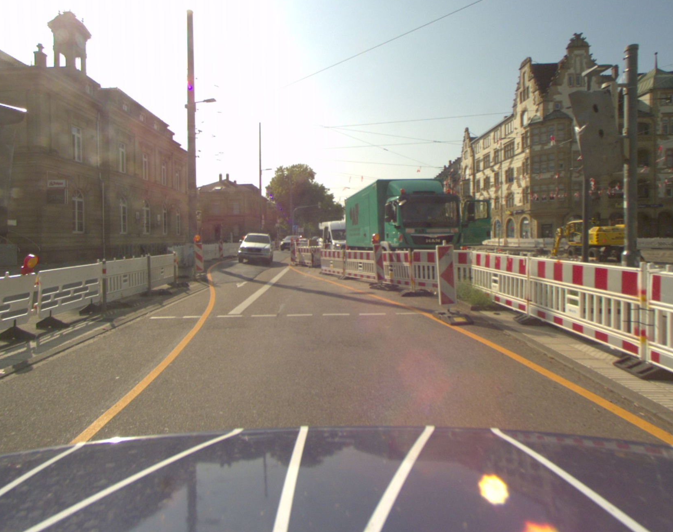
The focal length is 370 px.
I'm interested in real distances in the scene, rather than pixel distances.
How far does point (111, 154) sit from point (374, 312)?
2345cm

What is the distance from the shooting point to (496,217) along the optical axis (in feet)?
198

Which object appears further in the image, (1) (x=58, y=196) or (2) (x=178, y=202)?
(2) (x=178, y=202)

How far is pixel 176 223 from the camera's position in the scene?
110ft

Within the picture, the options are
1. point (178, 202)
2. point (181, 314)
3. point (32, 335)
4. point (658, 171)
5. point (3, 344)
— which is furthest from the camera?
point (658, 171)

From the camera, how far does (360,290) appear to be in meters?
11.7

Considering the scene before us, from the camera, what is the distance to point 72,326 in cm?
696

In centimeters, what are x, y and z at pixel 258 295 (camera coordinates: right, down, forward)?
(-235, 85, 1083)

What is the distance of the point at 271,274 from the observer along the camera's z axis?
16.7 meters

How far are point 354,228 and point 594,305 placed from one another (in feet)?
43.8

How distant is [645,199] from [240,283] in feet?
166

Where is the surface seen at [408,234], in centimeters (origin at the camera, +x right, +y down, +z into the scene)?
(223, -102, 1216)

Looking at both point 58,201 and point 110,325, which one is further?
point 58,201

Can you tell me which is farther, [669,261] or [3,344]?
[669,261]

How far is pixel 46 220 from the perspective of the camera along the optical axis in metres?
18.5

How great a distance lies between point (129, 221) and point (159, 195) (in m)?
4.87

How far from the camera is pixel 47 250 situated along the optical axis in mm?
18537

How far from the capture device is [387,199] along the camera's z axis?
13710 millimetres

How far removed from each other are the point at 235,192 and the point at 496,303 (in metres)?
63.6

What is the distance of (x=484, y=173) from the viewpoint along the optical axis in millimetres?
64420

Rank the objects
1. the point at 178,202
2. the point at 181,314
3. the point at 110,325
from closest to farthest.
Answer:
the point at 110,325 < the point at 181,314 < the point at 178,202

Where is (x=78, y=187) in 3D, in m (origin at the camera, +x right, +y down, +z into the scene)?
(-15.97, -4.79, 21.22)

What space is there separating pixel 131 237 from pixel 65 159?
24.2ft
